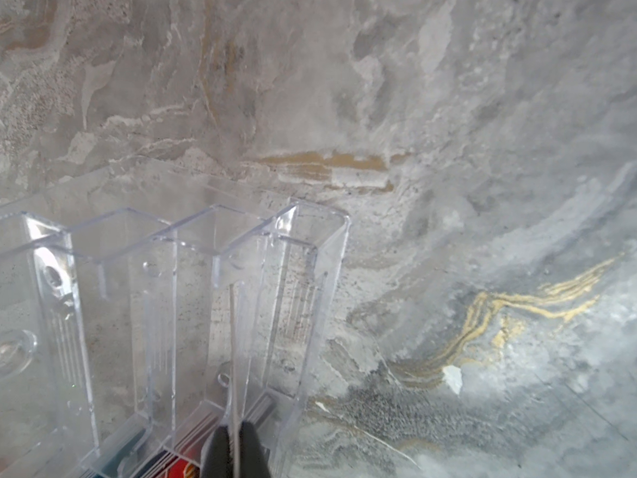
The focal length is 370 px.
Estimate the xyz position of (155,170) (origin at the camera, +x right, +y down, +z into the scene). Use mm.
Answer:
(-78, -31, 161)

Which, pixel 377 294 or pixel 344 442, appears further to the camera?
pixel 344 442

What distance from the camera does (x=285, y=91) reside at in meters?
0.135

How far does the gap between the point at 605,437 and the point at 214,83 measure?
18.7 cm

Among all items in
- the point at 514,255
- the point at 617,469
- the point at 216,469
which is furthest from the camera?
the point at 617,469

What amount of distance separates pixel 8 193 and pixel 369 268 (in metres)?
0.220

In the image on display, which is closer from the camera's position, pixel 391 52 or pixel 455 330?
pixel 391 52

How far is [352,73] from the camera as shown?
129 millimetres

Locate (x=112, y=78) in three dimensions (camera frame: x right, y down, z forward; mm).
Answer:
(-93, -68, 148)

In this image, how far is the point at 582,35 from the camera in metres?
0.115

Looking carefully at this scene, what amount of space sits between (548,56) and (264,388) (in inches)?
6.57

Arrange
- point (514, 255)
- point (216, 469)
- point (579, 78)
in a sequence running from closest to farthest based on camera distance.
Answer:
1. point (216, 469)
2. point (579, 78)
3. point (514, 255)

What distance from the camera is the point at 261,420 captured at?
19.2 centimetres

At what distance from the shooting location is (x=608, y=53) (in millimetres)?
115

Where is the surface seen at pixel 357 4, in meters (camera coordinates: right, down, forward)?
(0.011, -0.069, 0.121)

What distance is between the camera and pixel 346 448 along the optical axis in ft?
0.639

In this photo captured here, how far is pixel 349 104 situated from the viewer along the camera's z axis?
132 mm

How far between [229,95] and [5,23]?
127 mm

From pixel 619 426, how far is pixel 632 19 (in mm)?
122

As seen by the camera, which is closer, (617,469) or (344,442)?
(617,469)

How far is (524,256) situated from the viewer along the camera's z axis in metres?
0.139

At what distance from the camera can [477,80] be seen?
0.403ft

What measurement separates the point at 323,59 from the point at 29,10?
0.143 metres
